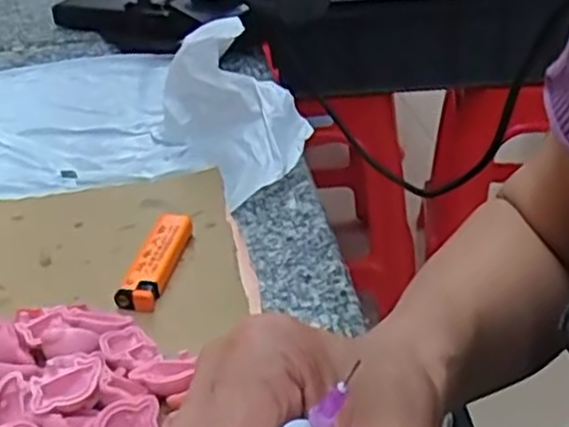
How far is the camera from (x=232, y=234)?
19.45 inches

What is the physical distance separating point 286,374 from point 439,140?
1.537 m

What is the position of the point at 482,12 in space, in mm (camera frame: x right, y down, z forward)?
(333, -338, 1249)

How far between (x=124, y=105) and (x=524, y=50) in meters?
0.868

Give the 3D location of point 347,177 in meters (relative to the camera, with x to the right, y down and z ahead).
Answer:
(0.156, -0.090, 1.853)

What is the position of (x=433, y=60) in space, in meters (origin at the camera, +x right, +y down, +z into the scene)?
(0.258, -0.265, 1.283)

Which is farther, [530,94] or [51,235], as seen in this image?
[530,94]

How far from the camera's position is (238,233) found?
19.44 inches

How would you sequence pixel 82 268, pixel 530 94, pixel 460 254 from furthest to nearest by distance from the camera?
pixel 530 94, pixel 82 268, pixel 460 254

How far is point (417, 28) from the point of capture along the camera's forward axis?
1.244m

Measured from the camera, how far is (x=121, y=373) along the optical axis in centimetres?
36.6

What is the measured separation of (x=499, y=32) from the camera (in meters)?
1.275

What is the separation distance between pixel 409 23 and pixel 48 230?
2.917 ft

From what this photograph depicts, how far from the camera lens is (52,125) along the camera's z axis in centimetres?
63.7

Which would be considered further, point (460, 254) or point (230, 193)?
point (230, 193)

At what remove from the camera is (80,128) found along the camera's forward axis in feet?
2.084

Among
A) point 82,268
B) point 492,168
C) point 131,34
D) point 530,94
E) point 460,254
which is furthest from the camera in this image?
point 492,168

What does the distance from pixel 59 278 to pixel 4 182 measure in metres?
0.141

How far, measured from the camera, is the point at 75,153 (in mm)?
593

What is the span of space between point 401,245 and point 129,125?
3.290 feet

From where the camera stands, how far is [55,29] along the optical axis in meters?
0.875

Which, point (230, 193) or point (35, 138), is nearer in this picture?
point (230, 193)

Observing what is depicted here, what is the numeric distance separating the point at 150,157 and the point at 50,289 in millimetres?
162
